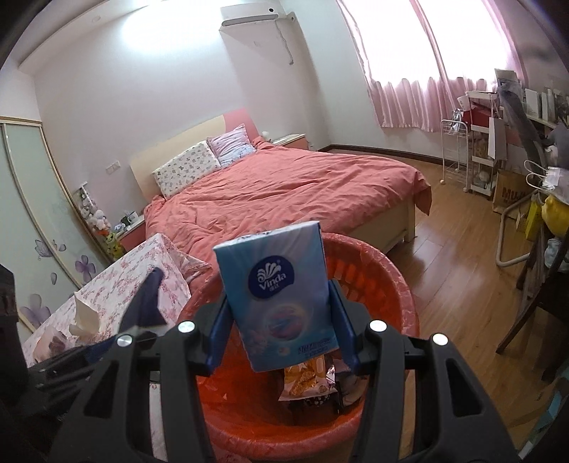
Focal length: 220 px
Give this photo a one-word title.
Bedroom

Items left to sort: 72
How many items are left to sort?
There are 72 items left to sort.

Looking at this photo, is the red bin at x=405, y=306 or the point at x=125, y=245 farther from where the picture was taken? Reply in plain English.
Between the red bin at x=405, y=306 and the point at x=125, y=245, the greater distance from the camera belongs to the point at x=125, y=245.

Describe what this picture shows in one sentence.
A black gripper holds a blue patterned packet over a round red container in a bedroom with a bed and a wooden floor.

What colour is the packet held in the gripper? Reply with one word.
Blue

